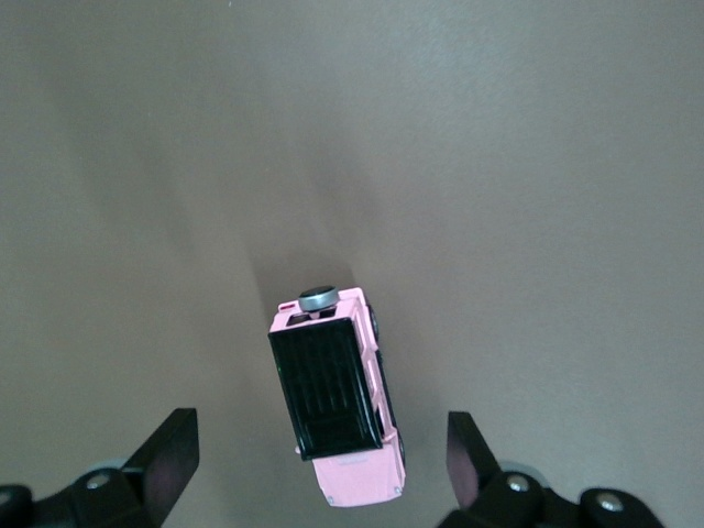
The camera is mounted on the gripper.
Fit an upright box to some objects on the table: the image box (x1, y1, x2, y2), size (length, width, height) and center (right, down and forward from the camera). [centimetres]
1. pink toy car: [268, 286, 405, 507]; [11.2, 4.5, 6.4]; [-0.3, 6.5, 22.8] cm

